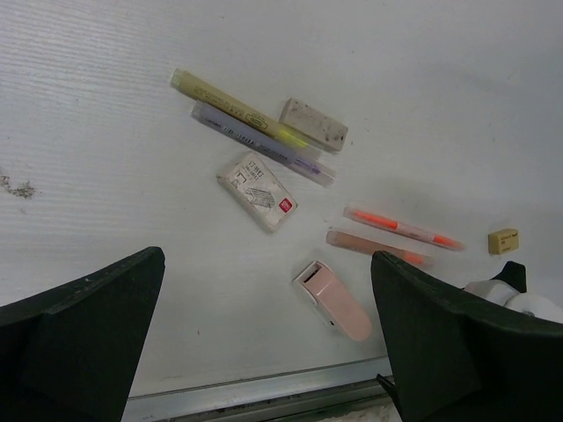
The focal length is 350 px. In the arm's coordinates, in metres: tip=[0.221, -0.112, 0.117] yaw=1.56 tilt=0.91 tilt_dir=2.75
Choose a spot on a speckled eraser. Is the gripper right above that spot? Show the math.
Speckled eraser: pixel (321, 127)
Spot straight below the gripper: (206, 232)
Error right in the picture ≈ 0.086 m
Error up in the picture ≈ 0.078 m
Picture right, in the arm's axes = (cos(yaw), sin(yaw)) = (cos(1.56), sin(1.56)) = (0.011, 1.000)
Picture up, in the arm's axes = (-sin(yaw), cos(yaw)) = (-1.000, 0.011)
Move = error right × picture right + error up × picture up = 0.086 × (0.011, 1.000) + 0.078 × (-1.000, 0.011) = (-0.077, 0.087) m
New position = tip + move = (0.221, -0.112) + (-0.077, 0.087) = (0.144, -0.025) m
Distance to move = √((-0.077)² + 0.087²) = 0.116 m
Lined up (within 0.02 m)? 0.116 ≥ 0.02, so no
